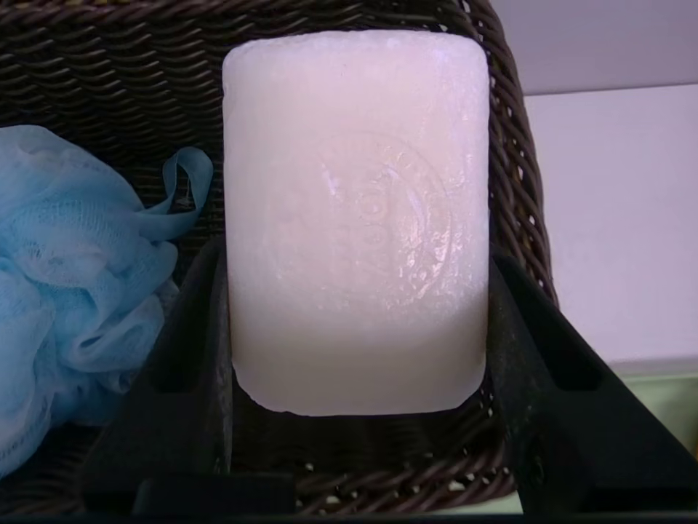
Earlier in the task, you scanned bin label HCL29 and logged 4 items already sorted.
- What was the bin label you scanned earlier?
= It was HCL29.
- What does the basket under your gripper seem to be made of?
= It seems to be made of woven wicker or a similar wicker-like material.
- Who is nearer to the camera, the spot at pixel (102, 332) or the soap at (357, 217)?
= soap at (357, 217)
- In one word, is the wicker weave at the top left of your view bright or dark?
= Dark
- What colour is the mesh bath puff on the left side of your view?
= The bath puff is light blue.
